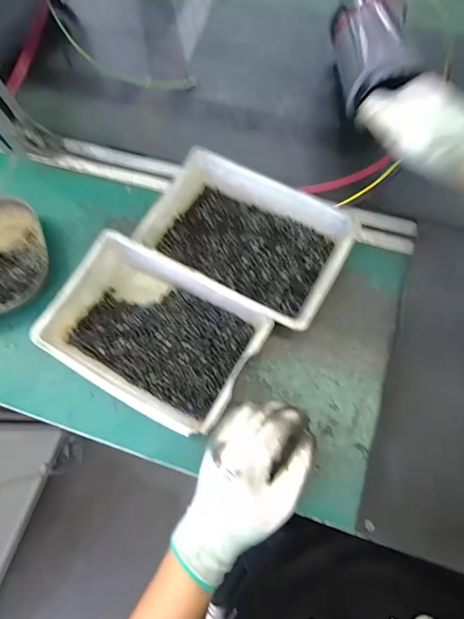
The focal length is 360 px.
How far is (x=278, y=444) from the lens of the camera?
11.83 inches

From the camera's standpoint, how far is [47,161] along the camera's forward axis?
0.480 meters

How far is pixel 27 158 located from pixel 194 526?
486 millimetres

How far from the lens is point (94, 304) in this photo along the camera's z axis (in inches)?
16.18

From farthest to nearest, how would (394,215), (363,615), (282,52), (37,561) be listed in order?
(37,561) > (282,52) > (394,215) > (363,615)

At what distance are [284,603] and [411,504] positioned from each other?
0.144 meters

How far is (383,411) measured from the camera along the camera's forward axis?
37.2 centimetres

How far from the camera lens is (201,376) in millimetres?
374

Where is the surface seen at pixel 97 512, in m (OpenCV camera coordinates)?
(-0.391, 0.587, 1.046)

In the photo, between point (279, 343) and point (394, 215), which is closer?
point (279, 343)

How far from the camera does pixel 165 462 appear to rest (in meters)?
0.362

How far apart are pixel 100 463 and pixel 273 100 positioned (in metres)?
1.013

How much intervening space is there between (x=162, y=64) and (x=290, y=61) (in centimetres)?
18.8

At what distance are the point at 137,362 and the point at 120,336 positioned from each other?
0.037 meters

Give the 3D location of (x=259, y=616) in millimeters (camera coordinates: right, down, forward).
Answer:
(22, 251, 294)

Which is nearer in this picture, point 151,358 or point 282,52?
point 151,358

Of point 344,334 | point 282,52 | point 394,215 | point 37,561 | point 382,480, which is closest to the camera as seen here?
point 382,480

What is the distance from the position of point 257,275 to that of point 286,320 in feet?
0.242

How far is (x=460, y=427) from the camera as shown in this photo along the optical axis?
358 millimetres

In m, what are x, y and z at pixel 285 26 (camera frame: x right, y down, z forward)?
(0.081, -0.433, 0.551)

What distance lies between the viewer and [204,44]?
534mm

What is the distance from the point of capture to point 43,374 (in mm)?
397

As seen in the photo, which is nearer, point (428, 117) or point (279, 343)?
point (428, 117)
